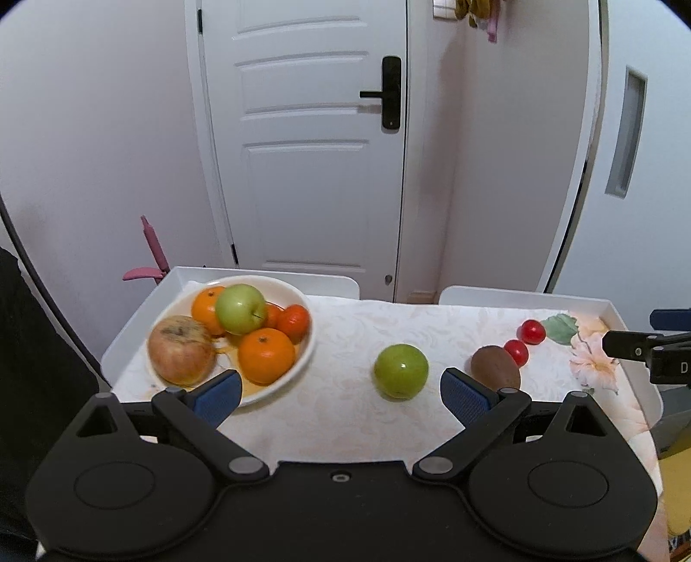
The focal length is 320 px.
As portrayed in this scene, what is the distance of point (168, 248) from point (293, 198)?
54.1 cm

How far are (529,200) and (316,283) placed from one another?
15.75 inches

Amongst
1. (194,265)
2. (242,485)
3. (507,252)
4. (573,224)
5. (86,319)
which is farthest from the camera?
(194,265)

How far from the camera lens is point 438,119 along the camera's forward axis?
3.231 ft

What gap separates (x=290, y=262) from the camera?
1.49 meters

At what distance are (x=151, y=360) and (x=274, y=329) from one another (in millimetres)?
134

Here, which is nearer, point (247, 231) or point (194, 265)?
point (194, 265)

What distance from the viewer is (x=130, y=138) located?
75.0 cm

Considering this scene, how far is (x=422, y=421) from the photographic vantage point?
11.34 inches

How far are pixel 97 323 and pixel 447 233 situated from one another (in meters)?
1.30

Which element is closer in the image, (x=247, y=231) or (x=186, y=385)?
(x=186, y=385)

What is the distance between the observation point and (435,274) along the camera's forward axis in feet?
4.68

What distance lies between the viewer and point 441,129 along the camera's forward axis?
1.00 meters

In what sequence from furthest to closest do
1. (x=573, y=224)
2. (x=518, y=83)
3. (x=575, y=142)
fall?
(x=518, y=83) > (x=573, y=224) > (x=575, y=142)

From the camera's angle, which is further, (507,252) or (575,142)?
(507,252)

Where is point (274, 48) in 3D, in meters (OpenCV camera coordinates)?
(-0.241, -0.908, 0.886)

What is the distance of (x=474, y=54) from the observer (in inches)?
26.98

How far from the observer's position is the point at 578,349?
1.119 feet

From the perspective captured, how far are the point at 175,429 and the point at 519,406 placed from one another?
0.10 m

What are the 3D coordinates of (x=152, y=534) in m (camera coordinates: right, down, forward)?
(-0.032, 0.040, 0.036)

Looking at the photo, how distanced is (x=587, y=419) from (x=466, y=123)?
1066mm

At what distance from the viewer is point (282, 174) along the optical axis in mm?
1212

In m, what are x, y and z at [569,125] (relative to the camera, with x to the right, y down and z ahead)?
(0.316, -0.240, 0.311)
